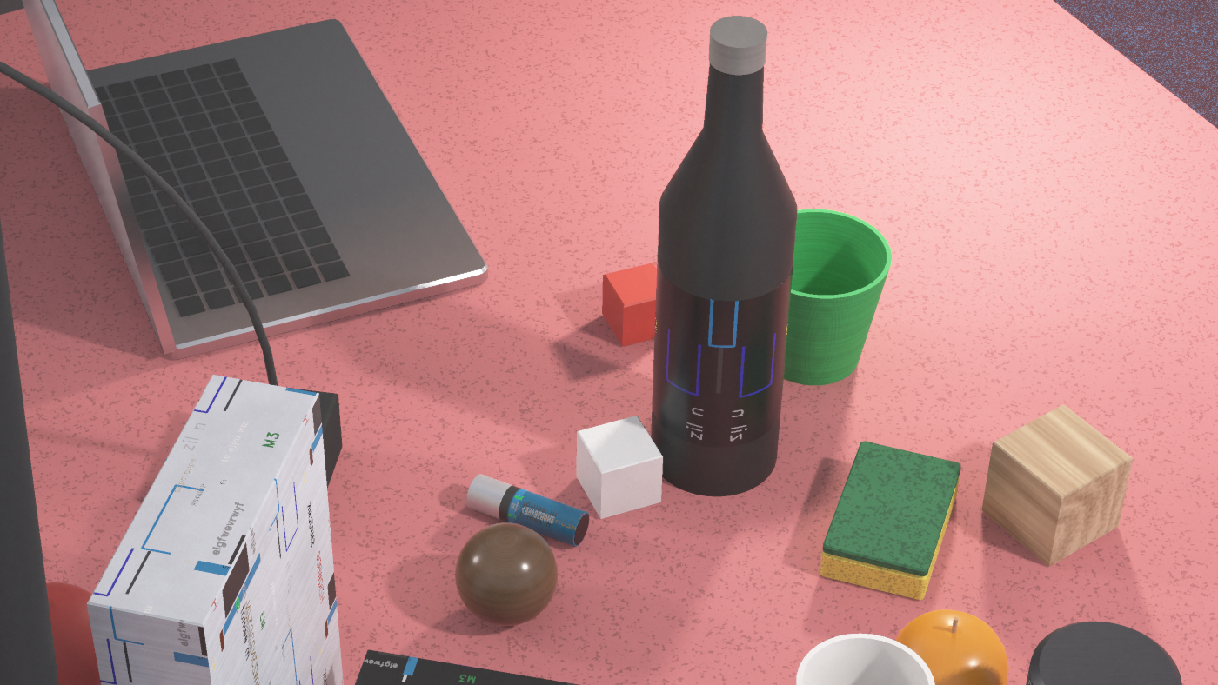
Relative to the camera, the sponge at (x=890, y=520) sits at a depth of 1.39 m.
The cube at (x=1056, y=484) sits 1.38 m from the camera.
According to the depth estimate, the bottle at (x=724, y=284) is 1.34 m from the camera.
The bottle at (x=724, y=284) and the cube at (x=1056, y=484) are 0.22 m apart.
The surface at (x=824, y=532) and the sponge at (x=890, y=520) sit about 0.05 m from each other.
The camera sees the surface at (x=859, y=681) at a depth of 1.23 m.
